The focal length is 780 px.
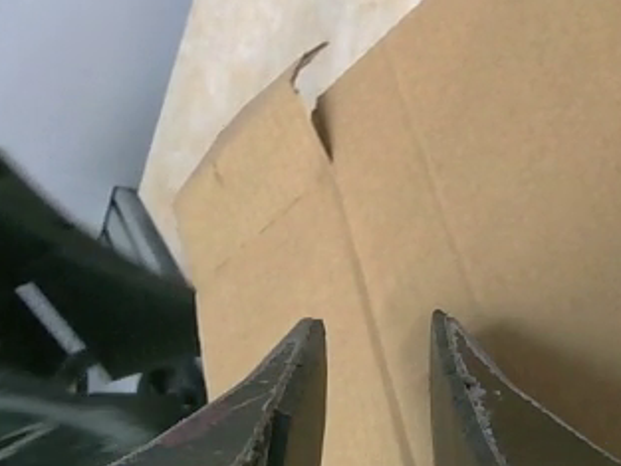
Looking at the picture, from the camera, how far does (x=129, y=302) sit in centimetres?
29.0

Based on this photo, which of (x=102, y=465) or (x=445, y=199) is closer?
(x=445, y=199)

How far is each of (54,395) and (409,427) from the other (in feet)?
0.393

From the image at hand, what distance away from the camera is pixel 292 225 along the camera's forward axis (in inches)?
8.22

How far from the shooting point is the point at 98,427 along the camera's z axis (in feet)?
0.767

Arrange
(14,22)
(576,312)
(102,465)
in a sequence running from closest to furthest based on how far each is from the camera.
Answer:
1. (576,312)
2. (102,465)
3. (14,22)

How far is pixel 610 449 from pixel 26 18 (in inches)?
24.72

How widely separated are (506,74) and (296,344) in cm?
7.3

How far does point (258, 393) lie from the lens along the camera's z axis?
105 millimetres

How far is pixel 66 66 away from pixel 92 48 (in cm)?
2.6

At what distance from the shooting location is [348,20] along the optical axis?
41.4 cm

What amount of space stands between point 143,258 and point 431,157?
49.3 centimetres

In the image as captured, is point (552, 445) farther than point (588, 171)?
No

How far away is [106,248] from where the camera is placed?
293mm

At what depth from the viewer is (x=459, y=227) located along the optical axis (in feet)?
0.531

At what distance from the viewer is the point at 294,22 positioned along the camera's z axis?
18.45 inches

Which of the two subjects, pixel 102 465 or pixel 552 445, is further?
pixel 102 465

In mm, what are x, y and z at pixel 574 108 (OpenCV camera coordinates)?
(50, -24, 143)

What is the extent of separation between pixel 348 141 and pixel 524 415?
11.4cm

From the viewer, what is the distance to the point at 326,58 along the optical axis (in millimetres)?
428

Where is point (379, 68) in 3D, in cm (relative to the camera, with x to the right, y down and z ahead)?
(1.8, -4.1, 19.4)

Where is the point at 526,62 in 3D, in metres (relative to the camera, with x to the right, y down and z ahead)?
(0.044, -0.035, 0.154)

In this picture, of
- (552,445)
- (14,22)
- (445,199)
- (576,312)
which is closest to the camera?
(552,445)
